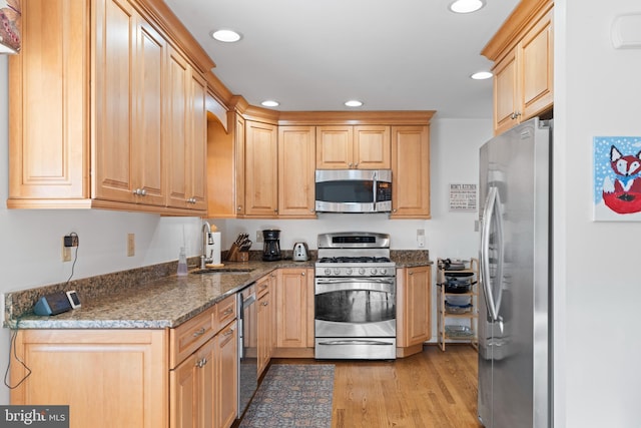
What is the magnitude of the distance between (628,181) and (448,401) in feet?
6.98

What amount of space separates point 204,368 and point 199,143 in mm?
1459

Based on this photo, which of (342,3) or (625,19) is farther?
(342,3)

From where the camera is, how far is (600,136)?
186 centimetres

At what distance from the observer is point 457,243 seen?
16.2ft

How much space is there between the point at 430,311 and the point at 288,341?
1432mm

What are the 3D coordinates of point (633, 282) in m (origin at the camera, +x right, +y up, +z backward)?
(1.24, -0.27, -1.85)

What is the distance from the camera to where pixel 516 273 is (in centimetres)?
223

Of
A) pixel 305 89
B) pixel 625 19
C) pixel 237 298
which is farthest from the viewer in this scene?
pixel 305 89

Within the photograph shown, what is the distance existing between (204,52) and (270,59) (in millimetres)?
435

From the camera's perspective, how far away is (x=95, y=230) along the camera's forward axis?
2305 millimetres

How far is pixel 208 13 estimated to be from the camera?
2441mm

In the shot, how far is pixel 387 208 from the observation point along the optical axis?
4621 millimetres

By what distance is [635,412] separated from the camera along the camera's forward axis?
72.1 inches

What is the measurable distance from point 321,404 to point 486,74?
2.66 meters

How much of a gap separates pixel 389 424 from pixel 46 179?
2391mm

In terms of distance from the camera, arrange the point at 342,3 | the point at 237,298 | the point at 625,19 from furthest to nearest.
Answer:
1. the point at 237,298
2. the point at 342,3
3. the point at 625,19

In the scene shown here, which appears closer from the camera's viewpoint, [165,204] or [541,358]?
[541,358]

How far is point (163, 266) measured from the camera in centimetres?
316

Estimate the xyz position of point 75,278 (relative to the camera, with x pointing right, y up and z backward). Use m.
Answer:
(-1.13, -0.29, -2.13)

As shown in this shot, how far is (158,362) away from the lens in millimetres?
1722

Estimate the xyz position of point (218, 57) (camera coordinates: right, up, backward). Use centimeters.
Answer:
(-68, 104, -309)

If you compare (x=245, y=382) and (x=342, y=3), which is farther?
(x=245, y=382)
